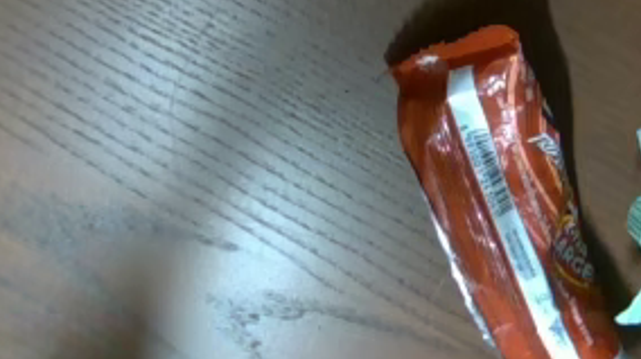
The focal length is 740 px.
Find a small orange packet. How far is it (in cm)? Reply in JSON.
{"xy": [475, 118], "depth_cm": 23.2}
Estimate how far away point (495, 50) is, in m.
0.22
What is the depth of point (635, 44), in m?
0.24
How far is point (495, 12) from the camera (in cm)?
24.4
